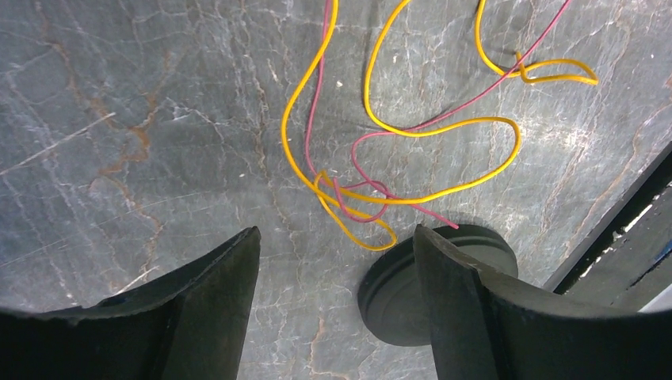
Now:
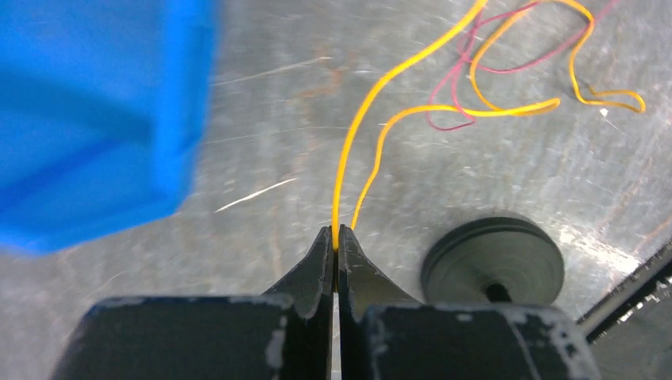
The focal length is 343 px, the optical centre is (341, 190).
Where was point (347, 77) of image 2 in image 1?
[156, 132]
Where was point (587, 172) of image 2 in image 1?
[523, 154]
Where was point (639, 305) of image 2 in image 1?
[598, 259]
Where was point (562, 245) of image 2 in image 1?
[510, 232]
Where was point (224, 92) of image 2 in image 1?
out of view
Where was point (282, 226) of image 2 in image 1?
hidden
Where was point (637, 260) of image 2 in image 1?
[592, 222]
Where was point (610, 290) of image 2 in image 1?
[568, 256]
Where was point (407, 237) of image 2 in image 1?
[329, 280]
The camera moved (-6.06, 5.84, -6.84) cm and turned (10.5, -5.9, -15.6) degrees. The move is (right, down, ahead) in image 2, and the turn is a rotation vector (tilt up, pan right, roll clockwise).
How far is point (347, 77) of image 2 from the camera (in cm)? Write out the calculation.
Match in image 1: (156, 132)
Lens distortion: small
Without the rotation = (156, 132) rotated by (-10.5, 5.9, 15.6) degrees = (215, 156)
Parallax in x = 215 - 347 = -132 px
Pixels from centre = 215 - 341 = -126 px
Depth = (focal length * move right - pixels from centre * move ahead) / parallax = (343 * (-6.06) - (-126) * (-6.84)) / (-132) = (-2078.58 - 861.84) / (-132) = -2940.42 / (-132) = 22.3 cm
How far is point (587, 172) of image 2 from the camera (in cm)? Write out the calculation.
Match in image 1: (523, 154)
Lens distortion: small
Without the rotation = (523, 154) rotated by (-10.5, 5.9, 15.6) degrees = (568, 275)
Parallax in y = 275 - 172 = 103 px
Pixels from centre = 275 - 190 = 85 px
Depth = (focal length * move down - pixels from centre * move ahead) / parallax = (343 * 5.84 - 85 * (-6.84)) / 103 = (2003.12 - (-581.4)) / 103 = 2584.52 / 103 = 25.1 cm
